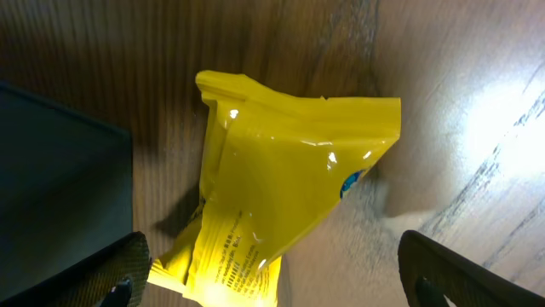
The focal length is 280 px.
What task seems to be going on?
Picking up a yellow packet
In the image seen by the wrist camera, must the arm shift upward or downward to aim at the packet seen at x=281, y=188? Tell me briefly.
Up.
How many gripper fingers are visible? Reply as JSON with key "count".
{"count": 2}
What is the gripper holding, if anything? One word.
Nothing
